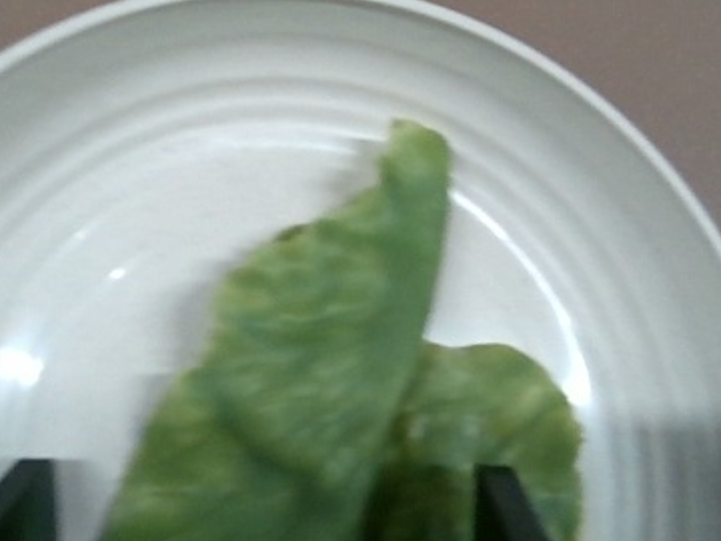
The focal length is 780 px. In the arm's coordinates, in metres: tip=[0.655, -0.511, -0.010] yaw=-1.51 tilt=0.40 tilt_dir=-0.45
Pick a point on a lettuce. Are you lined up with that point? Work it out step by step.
Lettuce: at (341, 477)
Going straight down, the gripper lands at: (268, 508)
Gap right in the picture ≈ 0.010 m
Gap up in the picture ≈ 0.007 m
Picture right, in the arm's axes = (cos(yaw), sin(yaw)) = (cos(-1.51), sin(-1.51)) = (0.061, -0.998)
Picture up, in the arm's axes = (-sin(yaw), cos(yaw)) = (0.998, 0.061)
Move = gap right · picture right + gap up · picture up = 0.010 · (0.061, -0.998) + 0.007 · (0.998, 0.061) = (0.008, -0.010) m
Target = tip + move = (0.655, -0.511) + (0.008, -0.010) = (0.663, -0.521) m
Distance to move = √(0.008² + (-0.010)²) = 0.013 m
Lined up (within 0.02 m)? 0.013 < 0.02, so yes
